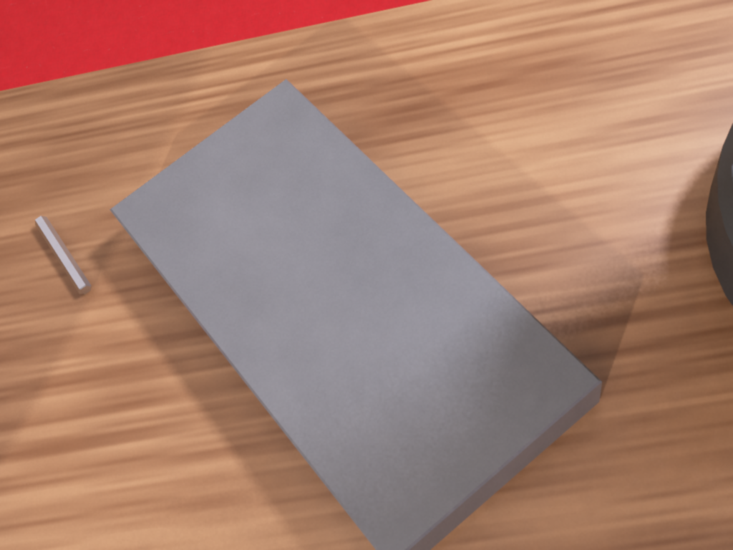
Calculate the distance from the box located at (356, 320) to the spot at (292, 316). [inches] 0.9 inches
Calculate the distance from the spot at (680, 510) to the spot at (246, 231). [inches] 7.2 inches
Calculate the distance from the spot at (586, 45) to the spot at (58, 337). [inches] 10.0 inches
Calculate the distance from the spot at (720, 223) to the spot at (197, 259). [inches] 7.5 inches
